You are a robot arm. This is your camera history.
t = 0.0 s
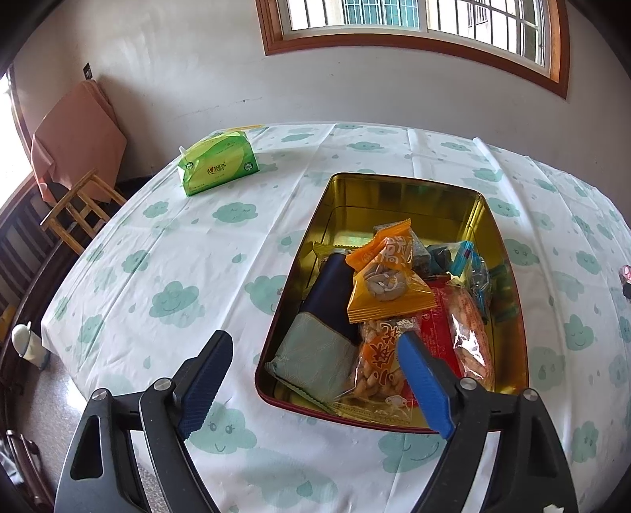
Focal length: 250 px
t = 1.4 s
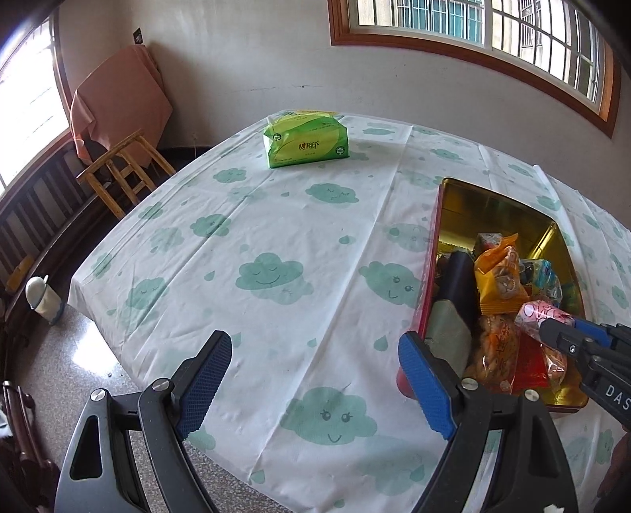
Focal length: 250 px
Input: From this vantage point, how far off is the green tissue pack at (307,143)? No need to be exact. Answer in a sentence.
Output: The distance between the lens and the green tissue pack at (307,143) is 358 millimeters.
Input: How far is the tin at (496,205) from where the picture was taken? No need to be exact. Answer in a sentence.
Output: Relative to the camera, the tin at (496,205) sits at a depth of 239 millimeters.
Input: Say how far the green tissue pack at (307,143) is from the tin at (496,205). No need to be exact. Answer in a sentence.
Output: Taking depth into account, the green tissue pack at (307,143) and the tin at (496,205) are 287 millimeters apart.
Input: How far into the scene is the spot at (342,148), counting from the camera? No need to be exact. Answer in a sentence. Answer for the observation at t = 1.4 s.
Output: The estimated depth of the spot at (342,148) from the camera is 374 millimeters.
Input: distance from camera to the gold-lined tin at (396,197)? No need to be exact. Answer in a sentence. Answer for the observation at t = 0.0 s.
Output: The gold-lined tin at (396,197) appears at a camera distance of 266 millimeters.
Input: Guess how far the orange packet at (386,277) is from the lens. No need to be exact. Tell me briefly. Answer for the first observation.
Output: The orange packet at (386,277) sits 160 millimeters from the camera.
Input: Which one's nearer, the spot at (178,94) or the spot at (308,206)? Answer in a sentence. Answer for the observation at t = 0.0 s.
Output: Between the spot at (178,94) and the spot at (308,206), the one more in the foreground is the spot at (308,206).
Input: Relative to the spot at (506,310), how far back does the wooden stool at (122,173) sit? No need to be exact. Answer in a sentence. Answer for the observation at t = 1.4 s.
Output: The depth gap between the spot at (506,310) and the farther wooden stool at (122,173) is 625 millimeters.
